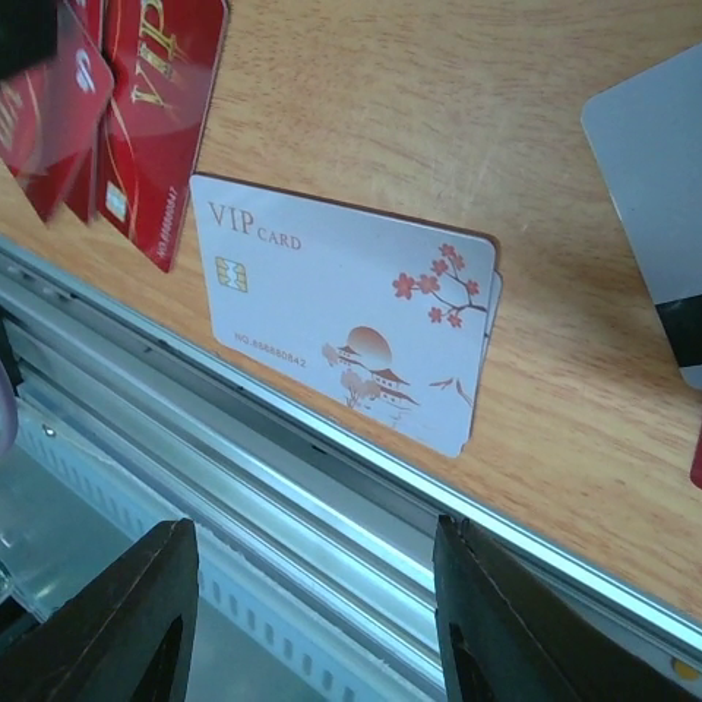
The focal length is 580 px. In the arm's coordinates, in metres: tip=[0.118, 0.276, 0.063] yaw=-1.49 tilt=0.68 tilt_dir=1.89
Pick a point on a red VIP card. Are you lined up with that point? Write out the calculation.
Red VIP card: pixel (161, 43)
Spot straight below the gripper: (466, 385)
Error right in the image ≈ -0.088 m
Error up in the image ≈ 0.065 m
Image right, in the arm's axes = (cos(yaw), sin(yaw)) = (cos(-1.49), sin(-1.49)) = (0.081, -0.997)
Image up, in the arm's axes = (-sin(yaw), cos(yaw)) = (0.997, 0.081)
Move = error right × image right + error up × image up = -0.088 × (0.081, -0.997) + 0.065 × (0.997, 0.081) = (0.058, 0.093) m
Goal = tip + move = (0.118, 0.276) + (0.058, 0.093) = (0.176, 0.369) m
Distance to move = √(0.058² + 0.093²) = 0.110 m
Lined up (within 0.02 m)? 0.110 ≥ 0.02, so no
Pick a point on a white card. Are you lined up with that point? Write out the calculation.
White card: pixel (360, 303)
Spot straight below the gripper: (466, 385)
Error right in the image ≈ -0.029 m
Error up in the image ≈ 0.012 m
Image right, in the arm's axes = (cos(yaw), sin(yaw)) = (cos(-1.49), sin(-1.49)) = (0.081, -0.997)
Image up, in the arm's axes = (-sin(yaw), cos(yaw)) = (0.997, 0.081)
Move = error right × image right + error up × image up = -0.029 × (0.081, -0.997) + 0.012 × (0.997, 0.081) = (0.010, 0.030) m
Goal = tip + move = (0.118, 0.276) + (0.010, 0.030) = (0.128, 0.306) m
Distance to move = √(0.010² + 0.030²) = 0.032 m
Lined up (within 0.02 m)? 0.032 ≥ 0.02, so no
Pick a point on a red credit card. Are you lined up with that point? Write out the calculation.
Red credit card: pixel (87, 193)
Spot straight below the gripper: (466, 385)
Error right in the image ≈ -0.137 m
Error up in the image ≈ 0.017 m
Image right, in the arm's axes = (cos(yaw), sin(yaw)) = (cos(-1.49), sin(-1.49)) = (0.081, -0.997)
Image up, in the arm's axes = (-sin(yaw), cos(yaw)) = (0.997, 0.081)
Move = error right × image right + error up × image up = -0.137 × (0.081, -0.997) + 0.017 × (0.997, 0.081) = (0.006, 0.138) m
Goal = tip + move = (0.118, 0.276) + (0.006, 0.138) = (0.124, 0.414) m
Distance to move = √(0.006² + 0.138²) = 0.138 m
Lined up (within 0.02 m)? 0.138 ≥ 0.02, so no
